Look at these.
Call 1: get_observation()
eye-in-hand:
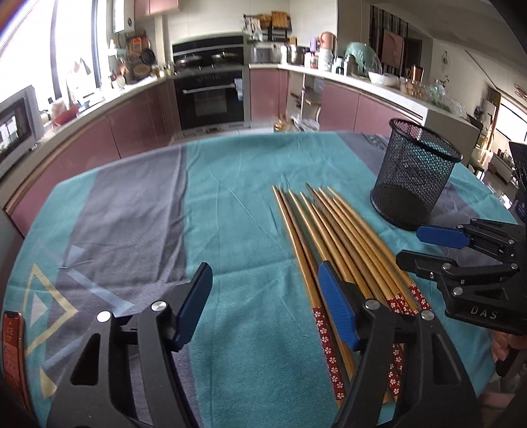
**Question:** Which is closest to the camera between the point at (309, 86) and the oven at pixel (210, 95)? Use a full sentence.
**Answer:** Of the oven at pixel (210, 95) and the point at (309, 86), the one nearer the lens is the point at (309, 86).

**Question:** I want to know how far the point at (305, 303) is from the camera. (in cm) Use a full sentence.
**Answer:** The z-distance from the camera to the point at (305, 303) is 12.8 cm.

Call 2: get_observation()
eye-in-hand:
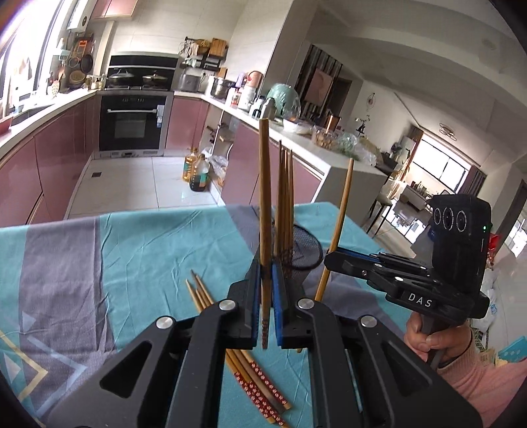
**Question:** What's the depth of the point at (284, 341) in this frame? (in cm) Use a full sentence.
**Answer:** From the lens, the point at (284, 341) is about 6.7 cm away.

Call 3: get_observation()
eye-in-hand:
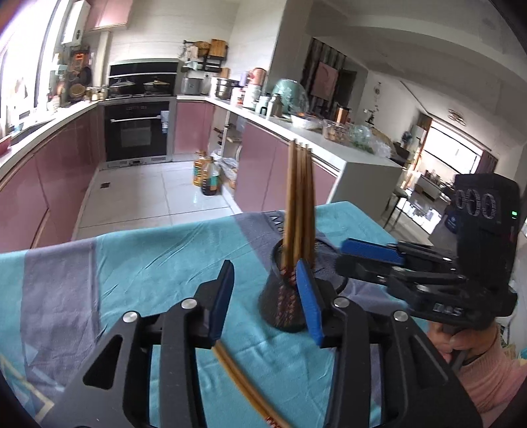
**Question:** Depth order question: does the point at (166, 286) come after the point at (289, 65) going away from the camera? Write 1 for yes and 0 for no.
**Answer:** 0

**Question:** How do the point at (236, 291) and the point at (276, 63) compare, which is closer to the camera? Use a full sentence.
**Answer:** Between the point at (276, 63) and the point at (236, 291), the nearer to the camera turns out to be the point at (236, 291).

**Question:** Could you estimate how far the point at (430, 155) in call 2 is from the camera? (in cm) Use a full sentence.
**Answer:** The point at (430, 155) in call 2 lies at roughly 422.1 cm from the camera.

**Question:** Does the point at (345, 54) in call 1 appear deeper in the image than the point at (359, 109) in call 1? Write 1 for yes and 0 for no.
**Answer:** 1

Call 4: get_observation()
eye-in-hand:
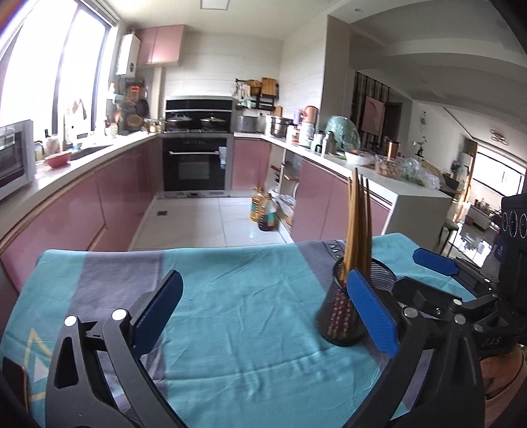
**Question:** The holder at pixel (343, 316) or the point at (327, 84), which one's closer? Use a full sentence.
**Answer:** Of the holder at pixel (343, 316) and the point at (327, 84), the one nearer the lens is the holder at pixel (343, 316).

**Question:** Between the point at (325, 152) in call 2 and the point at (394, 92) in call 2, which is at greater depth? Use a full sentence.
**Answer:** From the camera's viewpoint, the farther of the point at (325, 152) in call 2 and the point at (394, 92) in call 2 is the point at (394, 92) in call 2.

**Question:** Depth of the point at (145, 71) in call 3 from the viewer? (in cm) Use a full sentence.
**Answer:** The camera sees the point at (145, 71) in call 3 at a depth of 159.1 cm.

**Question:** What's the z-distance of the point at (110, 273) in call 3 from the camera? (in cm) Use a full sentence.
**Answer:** Measured from the camera, the point at (110, 273) in call 3 is 21.7 cm away.

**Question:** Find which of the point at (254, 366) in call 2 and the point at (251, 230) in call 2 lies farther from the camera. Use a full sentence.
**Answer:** Of the pair the point at (254, 366) in call 2 and the point at (251, 230) in call 2, the one farther out is the point at (251, 230) in call 2.

